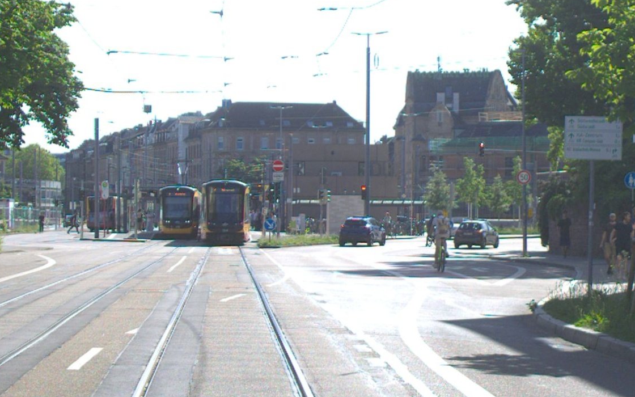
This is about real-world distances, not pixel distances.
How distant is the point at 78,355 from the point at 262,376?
10.6ft

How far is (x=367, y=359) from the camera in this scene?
21037 millimetres

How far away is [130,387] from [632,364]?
7.39m

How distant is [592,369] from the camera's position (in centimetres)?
2139

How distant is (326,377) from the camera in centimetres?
1897

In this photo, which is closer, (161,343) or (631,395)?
(631,395)

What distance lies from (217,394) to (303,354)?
5353 millimetres

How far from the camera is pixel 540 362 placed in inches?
871

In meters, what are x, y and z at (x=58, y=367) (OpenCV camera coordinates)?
(-2.63, 1.71, 19.68)

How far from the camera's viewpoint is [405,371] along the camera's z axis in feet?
64.6

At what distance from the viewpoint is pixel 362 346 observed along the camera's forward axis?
919 inches

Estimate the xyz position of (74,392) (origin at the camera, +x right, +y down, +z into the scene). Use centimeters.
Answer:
(-215, 171, 1711)

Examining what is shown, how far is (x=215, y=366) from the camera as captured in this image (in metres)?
20.1

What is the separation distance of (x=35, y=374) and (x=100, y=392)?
1984 millimetres

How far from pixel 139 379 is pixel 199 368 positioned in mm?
1333

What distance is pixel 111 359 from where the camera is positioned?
2062 cm

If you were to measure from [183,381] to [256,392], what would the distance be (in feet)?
3.87

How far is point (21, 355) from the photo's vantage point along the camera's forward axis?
21.5 metres

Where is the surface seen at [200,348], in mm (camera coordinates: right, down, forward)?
(-1376, 1760, 22873)
